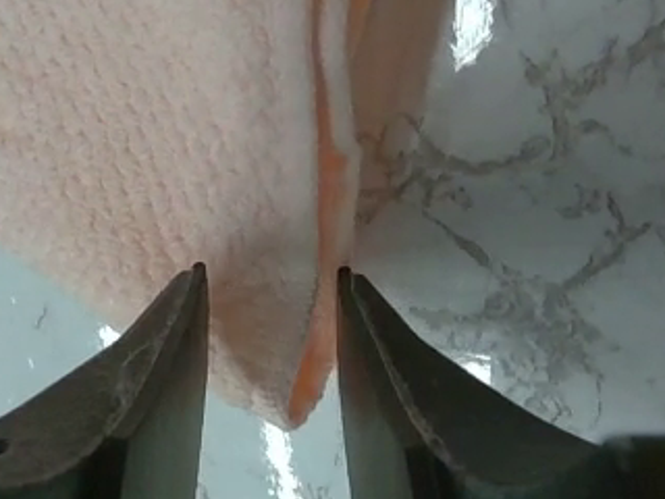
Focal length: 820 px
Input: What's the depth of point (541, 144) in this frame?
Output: Its depth is about 12.9 centimeters.
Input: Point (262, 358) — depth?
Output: Maybe 16.3 centimeters.
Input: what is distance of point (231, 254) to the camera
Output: 15.8 centimeters.
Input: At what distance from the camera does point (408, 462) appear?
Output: About 7.0 centimeters from the camera.
